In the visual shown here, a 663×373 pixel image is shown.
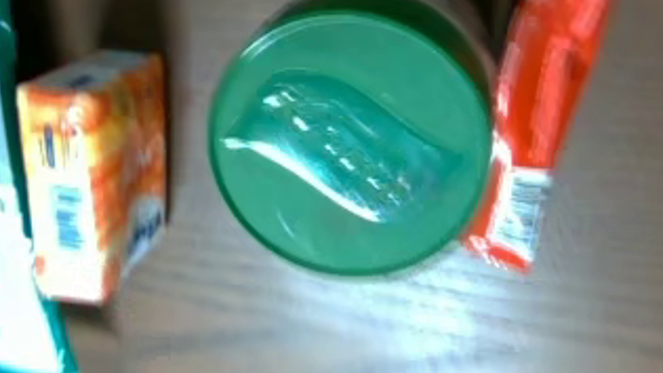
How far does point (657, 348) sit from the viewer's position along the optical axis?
10.05 inches

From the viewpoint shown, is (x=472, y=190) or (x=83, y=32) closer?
(x=472, y=190)

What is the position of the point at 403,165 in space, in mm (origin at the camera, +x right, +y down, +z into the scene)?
(16, -5, 151)

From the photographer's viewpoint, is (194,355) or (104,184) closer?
(104,184)

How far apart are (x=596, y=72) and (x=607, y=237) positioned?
0.060 m

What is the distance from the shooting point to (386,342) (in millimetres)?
279

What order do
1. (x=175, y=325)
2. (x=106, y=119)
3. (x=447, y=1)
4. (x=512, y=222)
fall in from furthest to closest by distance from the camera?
(x=175, y=325)
(x=512, y=222)
(x=106, y=119)
(x=447, y=1)

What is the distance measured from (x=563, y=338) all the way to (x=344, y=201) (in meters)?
0.145

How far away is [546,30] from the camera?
0.656 ft

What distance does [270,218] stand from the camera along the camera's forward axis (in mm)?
163

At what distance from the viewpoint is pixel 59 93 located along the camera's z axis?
0.203 m

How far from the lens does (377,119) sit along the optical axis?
0.487ft

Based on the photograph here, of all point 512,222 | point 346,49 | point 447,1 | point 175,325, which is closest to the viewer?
point 346,49

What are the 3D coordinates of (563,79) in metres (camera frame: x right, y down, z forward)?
(0.072, -0.033, 0.210)

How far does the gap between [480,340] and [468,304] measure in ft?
0.056

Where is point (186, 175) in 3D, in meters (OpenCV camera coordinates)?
(-0.056, -0.004, 0.264)

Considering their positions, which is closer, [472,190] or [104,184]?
[472,190]

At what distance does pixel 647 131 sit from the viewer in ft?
0.726

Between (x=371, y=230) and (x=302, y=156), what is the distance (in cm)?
2.3

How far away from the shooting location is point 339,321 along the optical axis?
0.916 ft

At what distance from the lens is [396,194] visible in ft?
0.505

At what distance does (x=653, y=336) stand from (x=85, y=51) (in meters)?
0.234
